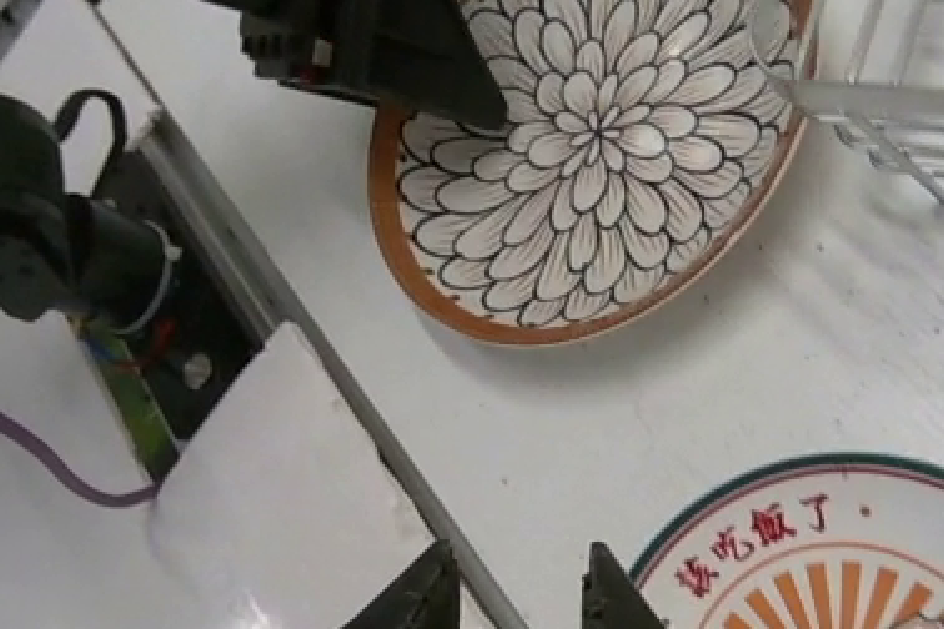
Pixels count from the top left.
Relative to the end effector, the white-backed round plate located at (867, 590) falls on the right.
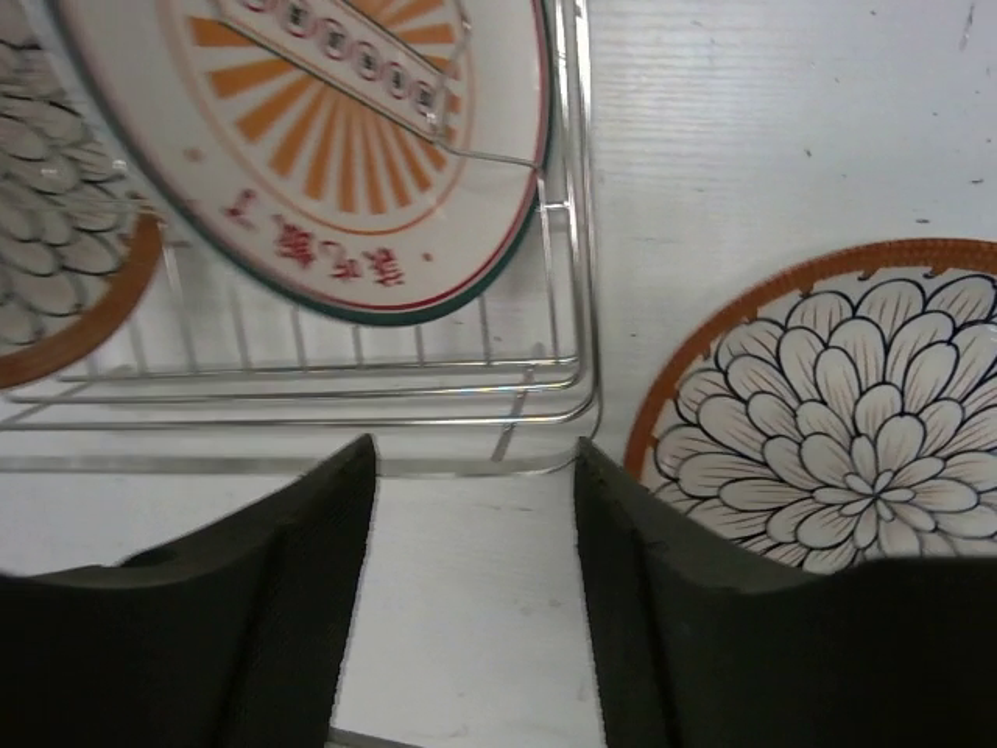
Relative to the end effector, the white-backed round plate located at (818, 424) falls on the right.
